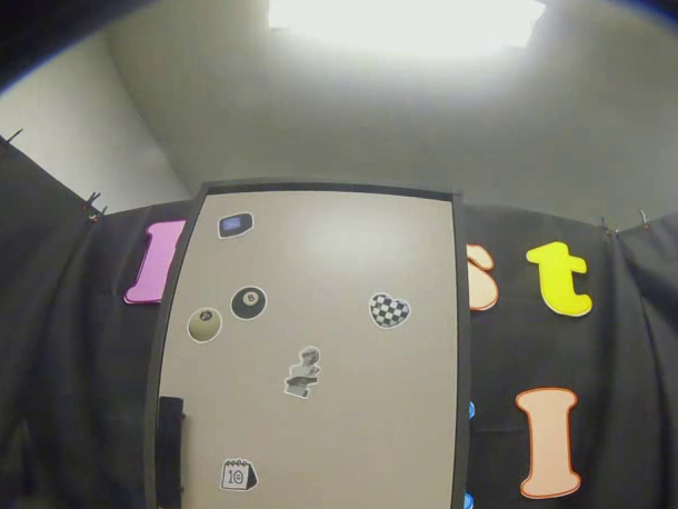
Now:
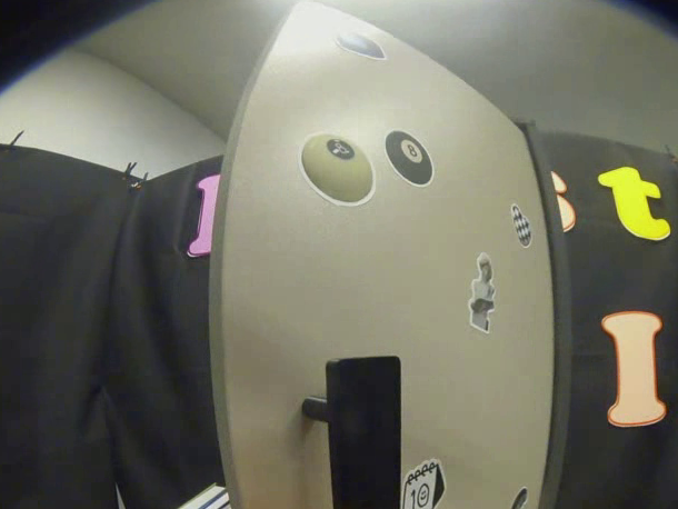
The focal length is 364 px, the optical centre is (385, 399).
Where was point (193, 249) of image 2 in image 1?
[130, 296]
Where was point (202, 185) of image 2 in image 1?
[152, 230]
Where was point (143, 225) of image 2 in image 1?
[90, 261]
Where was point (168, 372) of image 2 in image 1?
[92, 408]
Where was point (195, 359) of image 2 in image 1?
[117, 398]
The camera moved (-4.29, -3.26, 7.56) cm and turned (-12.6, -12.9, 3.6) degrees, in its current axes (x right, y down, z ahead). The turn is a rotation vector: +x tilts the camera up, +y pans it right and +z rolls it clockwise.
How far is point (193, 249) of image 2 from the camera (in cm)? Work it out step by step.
Match in image 1: (130, 296)
Lens distortion: too large to triangulate
Estimated depth ≈ 74.0 cm
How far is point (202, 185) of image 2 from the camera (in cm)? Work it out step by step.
Match in image 1: (152, 230)
Lens distortion: too large to triangulate
Estimated depth ≈ 71.1 cm
